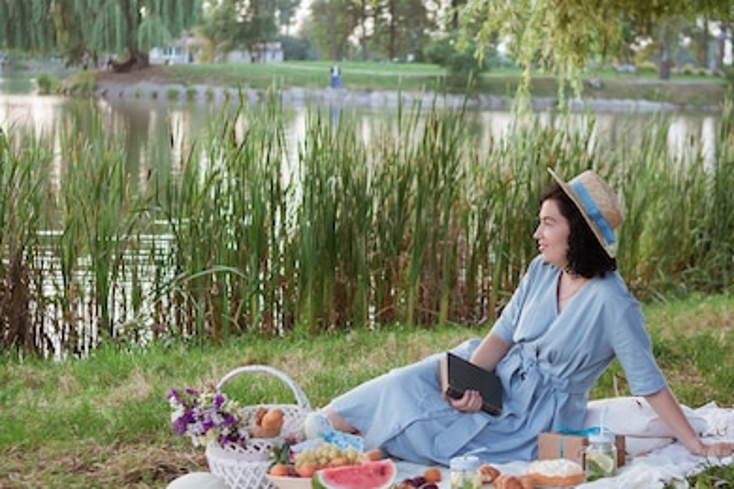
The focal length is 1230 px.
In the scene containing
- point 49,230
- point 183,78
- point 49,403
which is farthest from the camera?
point 183,78

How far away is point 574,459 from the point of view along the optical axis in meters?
3.45

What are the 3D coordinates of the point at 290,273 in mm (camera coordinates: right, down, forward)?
(-355, 136, 5750)

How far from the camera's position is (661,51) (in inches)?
1312

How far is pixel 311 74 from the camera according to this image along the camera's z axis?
99.7 ft

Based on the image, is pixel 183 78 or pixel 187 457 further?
pixel 183 78

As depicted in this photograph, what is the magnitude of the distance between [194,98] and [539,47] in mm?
19364

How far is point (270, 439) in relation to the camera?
133 inches

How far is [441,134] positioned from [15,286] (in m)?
2.08

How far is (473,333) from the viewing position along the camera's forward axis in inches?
228

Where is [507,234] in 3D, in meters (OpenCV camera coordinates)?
(0.72, -0.05, 6.31)

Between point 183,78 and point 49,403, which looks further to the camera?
point 183,78

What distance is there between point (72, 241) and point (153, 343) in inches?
23.4

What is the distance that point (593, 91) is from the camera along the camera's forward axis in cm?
2891

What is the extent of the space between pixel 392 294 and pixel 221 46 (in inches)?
1349

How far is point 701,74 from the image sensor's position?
34758mm

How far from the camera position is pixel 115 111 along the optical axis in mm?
21485

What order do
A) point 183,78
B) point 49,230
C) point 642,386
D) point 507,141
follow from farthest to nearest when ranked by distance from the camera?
point 183,78, point 507,141, point 49,230, point 642,386

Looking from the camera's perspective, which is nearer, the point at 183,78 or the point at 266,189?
the point at 266,189

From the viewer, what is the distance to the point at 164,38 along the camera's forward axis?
2104 centimetres

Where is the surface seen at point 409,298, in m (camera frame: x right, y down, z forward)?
(0.20, 0.26, 5.92)

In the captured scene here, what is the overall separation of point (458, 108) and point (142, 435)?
2.90 meters

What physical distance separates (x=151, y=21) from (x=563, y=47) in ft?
48.6
